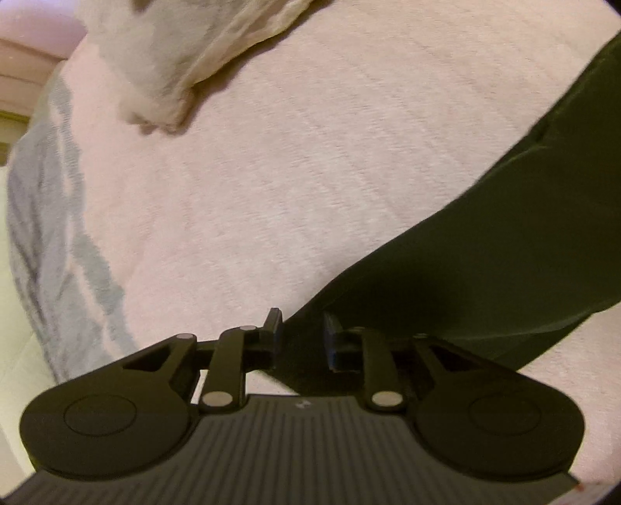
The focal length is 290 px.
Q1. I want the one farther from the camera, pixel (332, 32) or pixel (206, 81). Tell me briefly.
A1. Comparing how far pixel (332, 32) and pixel (206, 81) are from the camera, the farther is pixel (206, 81).

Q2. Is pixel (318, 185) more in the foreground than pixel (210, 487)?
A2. no

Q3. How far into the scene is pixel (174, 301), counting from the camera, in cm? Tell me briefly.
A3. The distance from the camera to pixel (174, 301) is 29.5cm.

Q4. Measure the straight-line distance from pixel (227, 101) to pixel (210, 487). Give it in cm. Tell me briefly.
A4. Straight-line distance, pixel (227, 101) to pixel (210, 487): 32.1cm.

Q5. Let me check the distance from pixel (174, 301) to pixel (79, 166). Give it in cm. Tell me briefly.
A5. A straight line from pixel (174, 301) to pixel (79, 166) would be 34.5cm long.

